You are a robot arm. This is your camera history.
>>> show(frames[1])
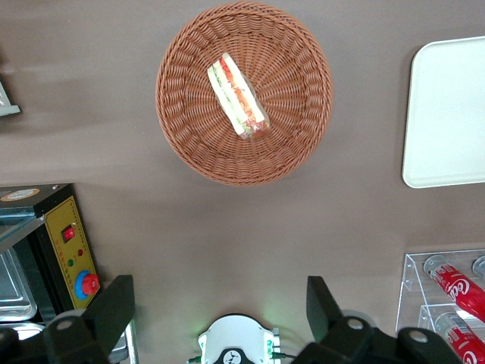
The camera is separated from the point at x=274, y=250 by 26 inches.
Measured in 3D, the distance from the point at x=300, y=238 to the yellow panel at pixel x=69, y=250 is 18 inches.
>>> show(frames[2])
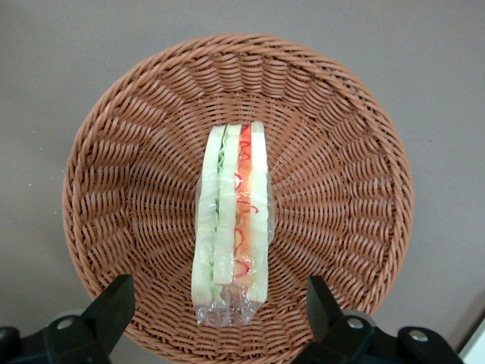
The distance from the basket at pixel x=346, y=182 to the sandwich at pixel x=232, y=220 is 6 inches.
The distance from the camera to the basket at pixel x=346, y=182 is 11 inches.
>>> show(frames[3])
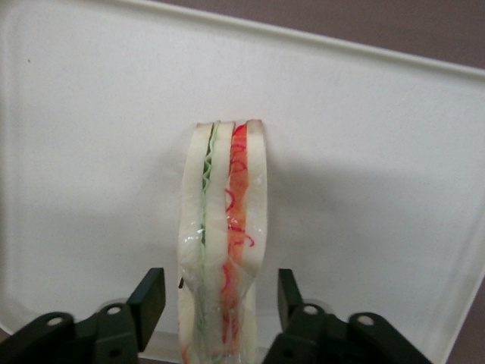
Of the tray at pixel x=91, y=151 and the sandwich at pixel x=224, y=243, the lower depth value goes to the sandwich.
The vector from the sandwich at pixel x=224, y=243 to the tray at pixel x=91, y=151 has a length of 5 inches.
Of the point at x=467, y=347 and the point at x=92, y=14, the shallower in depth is the point at x=92, y=14.
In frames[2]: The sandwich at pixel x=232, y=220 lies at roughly 8 inches from the camera.
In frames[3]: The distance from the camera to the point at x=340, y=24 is 8 inches.
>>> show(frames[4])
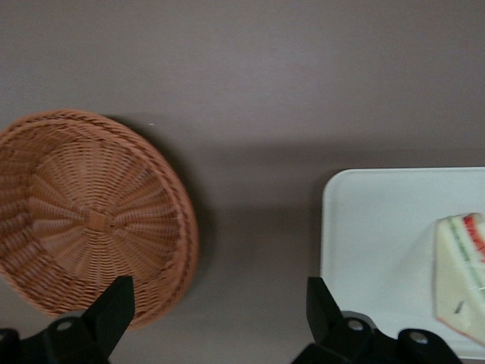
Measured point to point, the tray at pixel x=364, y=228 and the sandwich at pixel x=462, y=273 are 5 inches apart.
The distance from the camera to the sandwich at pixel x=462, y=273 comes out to 14 inches.
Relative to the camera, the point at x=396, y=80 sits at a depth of 13 inches.
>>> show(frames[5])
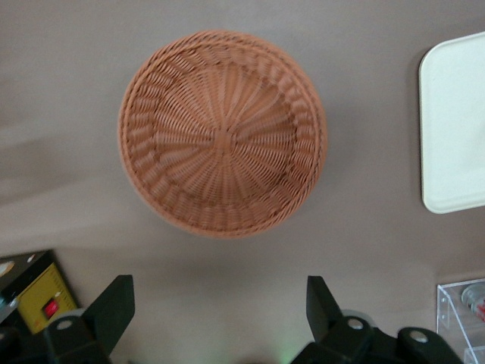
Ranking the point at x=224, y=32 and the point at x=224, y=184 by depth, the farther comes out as the point at x=224, y=184.
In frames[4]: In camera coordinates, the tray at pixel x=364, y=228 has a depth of 15 inches.
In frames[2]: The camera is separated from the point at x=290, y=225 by 11 inches.
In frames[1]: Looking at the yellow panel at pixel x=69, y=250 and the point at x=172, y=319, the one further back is the point at x=172, y=319.
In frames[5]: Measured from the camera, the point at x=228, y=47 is 15 inches away.
